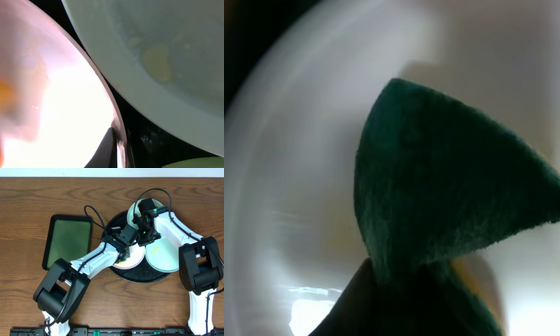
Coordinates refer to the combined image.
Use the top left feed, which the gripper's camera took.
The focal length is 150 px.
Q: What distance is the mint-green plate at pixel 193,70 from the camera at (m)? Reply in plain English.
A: That's 0.078 metres.
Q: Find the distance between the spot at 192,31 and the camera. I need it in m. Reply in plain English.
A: Roughly 0.072 metres from the viewpoint.
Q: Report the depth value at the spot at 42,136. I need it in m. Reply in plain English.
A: I'd estimate 0.115 metres.
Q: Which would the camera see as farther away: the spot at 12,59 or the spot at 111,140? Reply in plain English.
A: The spot at 12,59 is further.
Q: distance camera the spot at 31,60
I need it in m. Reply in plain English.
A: I'd say 0.094 metres.
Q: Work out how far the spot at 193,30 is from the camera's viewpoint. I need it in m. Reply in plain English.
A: I'd estimate 0.071 metres.
